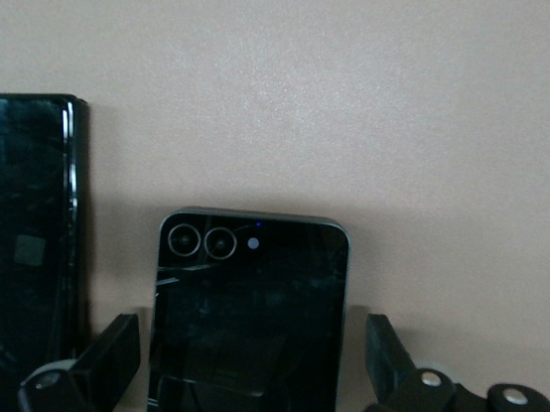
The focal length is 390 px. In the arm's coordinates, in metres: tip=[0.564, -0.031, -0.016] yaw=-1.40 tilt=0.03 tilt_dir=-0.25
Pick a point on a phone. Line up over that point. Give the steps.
Phone: pixel (248, 318)
Where the gripper would land: (252, 323)
Offset right in the image ≈ 0.000 m
Offset up in the image ≈ 0.013 m
Image right, in the arm's axes = (cos(yaw), sin(yaw)) = (cos(-1.40), sin(-1.40)) = (0.170, -0.985)
Image up, in the arm's axes = (-sin(yaw), cos(yaw)) = (0.985, 0.170)
Move = offset right × image right + offset up × image up = 0.000 × (0.170, -0.985) + 0.013 × (0.985, 0.170) = (0.013, 0.002) m
Target = tip + move = (0.564, -0.031) + (0.013, 0.002) = (0.577, -0.029) m
Length of the move = √(0.013² + 0.002²) = 0.013 m
Already lined up (within 0.02 m)? 0.013 < 0.02, so yes
